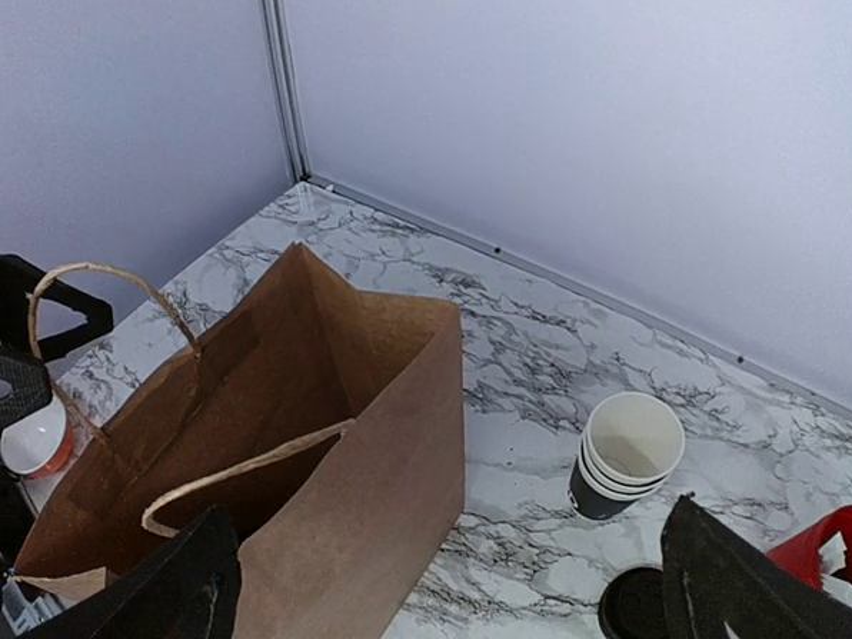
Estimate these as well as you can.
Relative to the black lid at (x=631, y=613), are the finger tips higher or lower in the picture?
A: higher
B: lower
A
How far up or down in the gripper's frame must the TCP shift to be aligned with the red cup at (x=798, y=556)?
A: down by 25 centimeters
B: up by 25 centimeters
A
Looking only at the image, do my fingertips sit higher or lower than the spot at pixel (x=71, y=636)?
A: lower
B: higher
B
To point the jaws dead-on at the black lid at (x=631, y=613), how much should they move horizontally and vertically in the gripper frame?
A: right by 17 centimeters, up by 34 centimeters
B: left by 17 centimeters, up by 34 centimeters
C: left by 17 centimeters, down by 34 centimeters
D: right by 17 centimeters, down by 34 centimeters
D
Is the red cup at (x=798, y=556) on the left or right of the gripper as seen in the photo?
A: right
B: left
A
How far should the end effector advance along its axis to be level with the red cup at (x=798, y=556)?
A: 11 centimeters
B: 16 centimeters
A
